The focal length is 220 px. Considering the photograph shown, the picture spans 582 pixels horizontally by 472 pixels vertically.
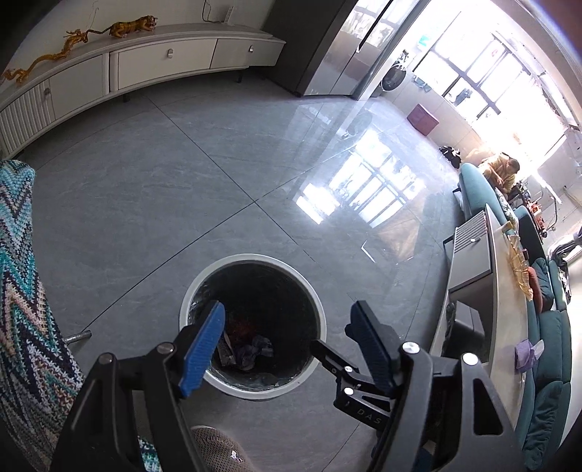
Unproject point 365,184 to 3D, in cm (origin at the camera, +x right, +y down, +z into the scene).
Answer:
(43.2, -33.5, 116.9)

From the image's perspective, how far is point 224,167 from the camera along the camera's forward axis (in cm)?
83.1

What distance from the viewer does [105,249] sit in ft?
1.674

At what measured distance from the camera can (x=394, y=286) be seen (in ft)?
2.938

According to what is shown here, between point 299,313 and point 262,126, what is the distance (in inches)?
39.31

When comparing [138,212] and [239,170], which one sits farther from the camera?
[239,170]

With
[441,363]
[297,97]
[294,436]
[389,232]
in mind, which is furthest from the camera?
[297,97]

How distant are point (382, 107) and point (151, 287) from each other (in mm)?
3079

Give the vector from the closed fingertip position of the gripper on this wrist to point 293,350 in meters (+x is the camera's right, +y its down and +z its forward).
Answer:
(0.011, 0.188, 0.306)

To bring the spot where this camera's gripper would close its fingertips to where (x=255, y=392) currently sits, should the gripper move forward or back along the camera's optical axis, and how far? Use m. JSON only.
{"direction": "forward", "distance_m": 0.155}

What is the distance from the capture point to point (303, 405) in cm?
53.2

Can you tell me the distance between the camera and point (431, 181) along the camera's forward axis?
1736 mm

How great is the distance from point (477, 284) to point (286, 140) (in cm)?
113.2

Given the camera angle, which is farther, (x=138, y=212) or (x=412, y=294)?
(x=412, y=294)

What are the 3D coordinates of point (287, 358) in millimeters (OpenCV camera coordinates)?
(0, 241, 429)

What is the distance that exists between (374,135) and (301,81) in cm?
75.6

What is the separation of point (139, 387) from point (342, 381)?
0.157m

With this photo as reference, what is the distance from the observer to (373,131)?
1664mm

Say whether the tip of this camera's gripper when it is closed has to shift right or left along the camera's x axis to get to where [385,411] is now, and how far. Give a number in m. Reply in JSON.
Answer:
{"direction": "right", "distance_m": 0.078}

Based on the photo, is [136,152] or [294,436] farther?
[136,152]

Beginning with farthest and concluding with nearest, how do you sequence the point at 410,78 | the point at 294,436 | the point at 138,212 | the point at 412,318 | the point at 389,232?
the point at 410,78, the point at 389,232, the point at 412,318, the point at 138,212, the point at 294,436

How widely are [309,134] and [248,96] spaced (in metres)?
0.478

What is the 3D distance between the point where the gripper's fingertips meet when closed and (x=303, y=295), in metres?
0.297

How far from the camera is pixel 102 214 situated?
54.6 centimetres

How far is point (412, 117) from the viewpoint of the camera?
8.245 feet

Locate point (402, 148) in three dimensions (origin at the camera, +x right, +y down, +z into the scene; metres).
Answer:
(1.092, -0.920, 1.787)

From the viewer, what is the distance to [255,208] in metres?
0.796
